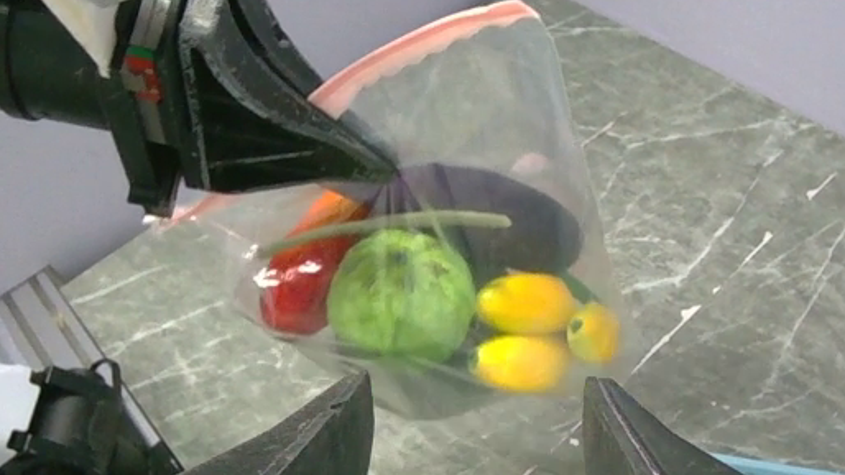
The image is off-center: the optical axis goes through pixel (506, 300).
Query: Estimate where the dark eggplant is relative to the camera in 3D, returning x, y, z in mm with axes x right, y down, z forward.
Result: (17, -36, 362)
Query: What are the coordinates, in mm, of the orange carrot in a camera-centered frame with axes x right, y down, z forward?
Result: (-90, -45, 356)
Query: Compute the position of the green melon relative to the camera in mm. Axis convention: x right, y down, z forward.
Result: (-48, -2, 338)
